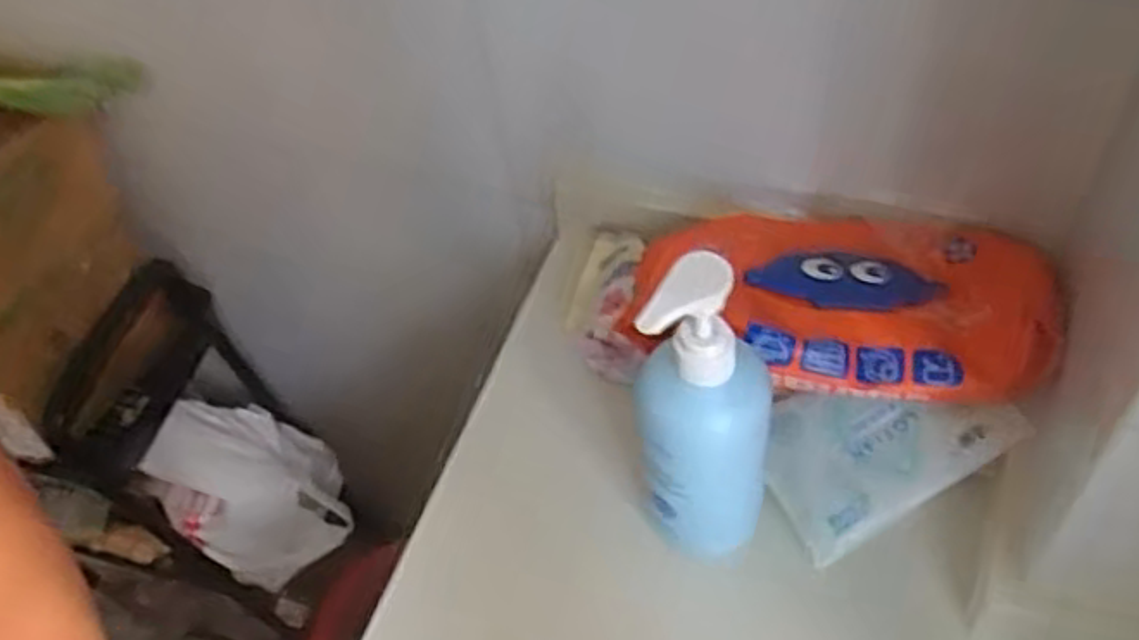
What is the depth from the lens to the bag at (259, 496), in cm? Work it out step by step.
Edge pixels: (173, 405), (343, 545)
Physical span parallel to the image plane ≈ 22.0 cm
Apparent span = sqrt((343 - 173)^2 + (545 - 405)^2) = 220 px
Focal length ≈ 1020 px
Depth = focal length * physical span / apparent span = 1020 * 22.0 / 220 = 102.0 cm
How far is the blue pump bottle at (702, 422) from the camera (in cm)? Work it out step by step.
Edge pixels: (702, 250), (702, 556)
Physical span parallel to the image plane ≈ 16.5 cm
Apparent span = 556 - 250 = 306 px
Depth = focal length * physical span / apparent span = 1020 * 16.5 / 306 = 55.0 cm
